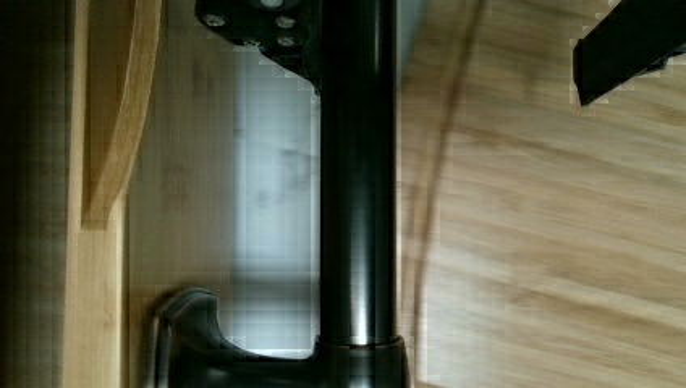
Q: Compute the depth of the surface at (651, 88) in camera coordinates. No need to be exact. Don't use digits.
A: Two hundred fourteen millimetres.
Q: How far is the surface at (664, 185) from me, looking through this camera? No need to be exact. Don't use digits.
A: Two hundred twelve millimetres.
Q: Quick one: depth of the surface at (303, 196)? No need to be exact. Don't use digits.
A: Two hundred twenty-five millimetres.
Q: Less than 90 millimetres from the camera: is that where the surface at (594, 185) is?
A: No.
Q: Please report the distance between the lens and the surface at (494, 286). No need to be exact. Don't use digits.
A: Two hundred seven millimetres.
